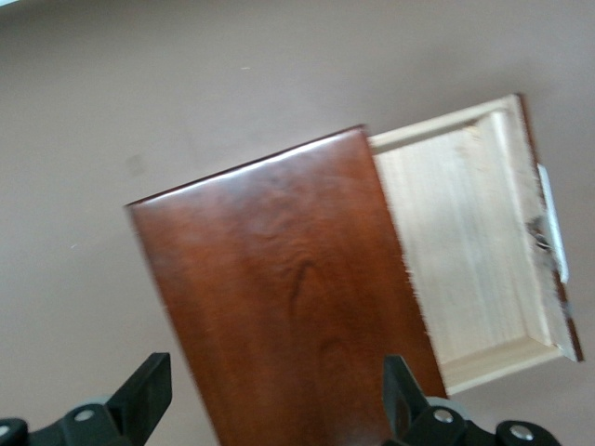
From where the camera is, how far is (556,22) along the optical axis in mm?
551

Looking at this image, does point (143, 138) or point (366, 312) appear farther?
point (143, 138)

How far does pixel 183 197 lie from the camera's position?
365 mm

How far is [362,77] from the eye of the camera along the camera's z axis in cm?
55.7

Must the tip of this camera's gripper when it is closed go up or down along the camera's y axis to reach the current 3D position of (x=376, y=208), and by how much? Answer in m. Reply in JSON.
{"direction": "up", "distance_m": 0.081}

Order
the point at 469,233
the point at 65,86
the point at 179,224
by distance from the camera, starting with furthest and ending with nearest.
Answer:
the point at 65,86 → the point at 469,233 → the point at 179,224

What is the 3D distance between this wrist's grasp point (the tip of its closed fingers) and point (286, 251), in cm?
21.0

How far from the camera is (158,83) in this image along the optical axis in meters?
0.55

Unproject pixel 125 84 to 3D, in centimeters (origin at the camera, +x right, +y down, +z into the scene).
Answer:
(-27.0, -22.2, 55.4)

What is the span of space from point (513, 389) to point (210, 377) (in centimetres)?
52.9

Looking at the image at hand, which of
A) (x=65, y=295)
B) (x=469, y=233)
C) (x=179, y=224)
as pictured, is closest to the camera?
(x=179, y=224)

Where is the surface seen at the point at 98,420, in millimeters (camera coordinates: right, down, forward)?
(-59, 57, 105)

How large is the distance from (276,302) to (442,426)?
28.6cm

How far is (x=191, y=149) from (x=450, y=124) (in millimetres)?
376

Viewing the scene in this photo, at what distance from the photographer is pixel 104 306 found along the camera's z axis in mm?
591

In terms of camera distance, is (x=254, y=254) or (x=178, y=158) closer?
(x=254, y=254)

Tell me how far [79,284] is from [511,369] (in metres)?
0.65

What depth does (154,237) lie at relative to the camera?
0.37 m

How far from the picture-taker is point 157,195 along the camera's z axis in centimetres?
36.8

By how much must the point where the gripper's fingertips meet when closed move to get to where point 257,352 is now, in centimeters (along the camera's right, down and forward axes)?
(-3.6, 7.2, 21.9)

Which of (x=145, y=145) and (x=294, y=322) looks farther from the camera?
(x=145, y=145)

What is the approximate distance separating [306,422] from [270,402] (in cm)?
4.6

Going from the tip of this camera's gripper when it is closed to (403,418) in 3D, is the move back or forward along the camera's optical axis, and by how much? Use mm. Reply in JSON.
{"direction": "back", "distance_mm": 47}

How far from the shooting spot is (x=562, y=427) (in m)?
0.62

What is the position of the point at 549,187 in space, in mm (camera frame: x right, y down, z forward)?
(404, -65, 578)

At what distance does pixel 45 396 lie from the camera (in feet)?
1.99

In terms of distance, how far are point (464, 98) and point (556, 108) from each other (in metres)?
0.15
